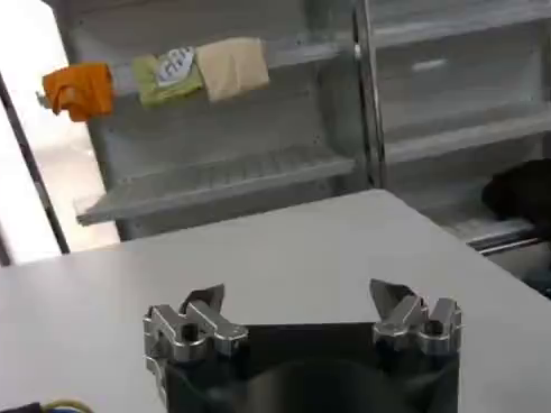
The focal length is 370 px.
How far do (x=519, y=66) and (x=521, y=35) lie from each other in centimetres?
12.3

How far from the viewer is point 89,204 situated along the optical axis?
127.5 centimetres

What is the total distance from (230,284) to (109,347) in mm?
146

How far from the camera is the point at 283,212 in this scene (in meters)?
0.677

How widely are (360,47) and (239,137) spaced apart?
66.1cm

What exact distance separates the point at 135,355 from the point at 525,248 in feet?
4.245

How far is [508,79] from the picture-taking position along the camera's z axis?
1554 mm

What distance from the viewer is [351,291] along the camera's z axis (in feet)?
1.293

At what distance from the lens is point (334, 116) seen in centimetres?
140.7

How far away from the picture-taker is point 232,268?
0.498 m

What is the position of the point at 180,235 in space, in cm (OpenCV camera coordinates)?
(-16.8, 5.1, 66.5)

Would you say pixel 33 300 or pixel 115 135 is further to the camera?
pixel 115 135

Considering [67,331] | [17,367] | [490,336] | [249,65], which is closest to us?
[490,336]

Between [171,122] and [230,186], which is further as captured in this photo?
[171,122]

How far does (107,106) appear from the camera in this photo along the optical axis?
3.594ft

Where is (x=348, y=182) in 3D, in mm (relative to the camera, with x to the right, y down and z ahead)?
(270, -89, 1368)

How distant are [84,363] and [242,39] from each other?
0.983 m

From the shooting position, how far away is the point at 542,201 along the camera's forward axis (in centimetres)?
117.5

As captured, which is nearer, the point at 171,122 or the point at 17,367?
the point at 17,367

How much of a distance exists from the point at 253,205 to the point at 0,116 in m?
1.190

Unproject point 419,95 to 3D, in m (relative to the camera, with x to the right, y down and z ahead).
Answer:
(0.603, -0.463, 1.541)

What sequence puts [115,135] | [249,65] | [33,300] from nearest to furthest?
[33,300]
[249,65]
[115,135]

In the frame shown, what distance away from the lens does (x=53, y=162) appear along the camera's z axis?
5.648 ft
